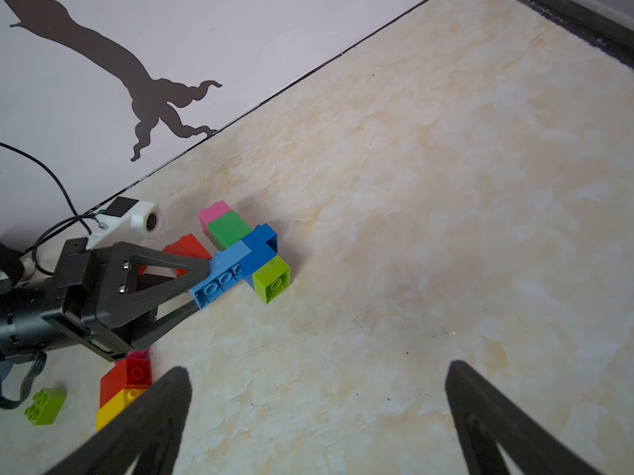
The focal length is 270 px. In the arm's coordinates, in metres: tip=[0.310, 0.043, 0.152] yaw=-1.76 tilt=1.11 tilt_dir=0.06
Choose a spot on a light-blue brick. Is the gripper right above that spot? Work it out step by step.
Light-blue brick: at (222, 276)
Spot straight below the gripper: (402, 401)
Error right in the image ~ -0.141 m
Error up in the image ~ 0.094 m
Image right, in the arm's axes = (cos(yaw), sin(yaw)) = (cos(-1.76), sin(-1.76)) = (-0.188, -0.982)
Image up, in the arm's axes = (-sin(yaw), cos(yaw)) = (0.982, -0.188)
Move = error right * image right + error up * image up = -0.141 * (-0.188, -0.982) + 0.094 * (0.982, -0.188) = (0.119, 0.121) m
Goal = tip + move = (0.310, 0.043) + (0.119, 0.121) = (0.429, 0.164) m
Length of the move = sqrt(0.119**2 + 0.121**2) = 0.170 m
Lined up (within 0.02 m)? 0.170 >= 0.02, so no
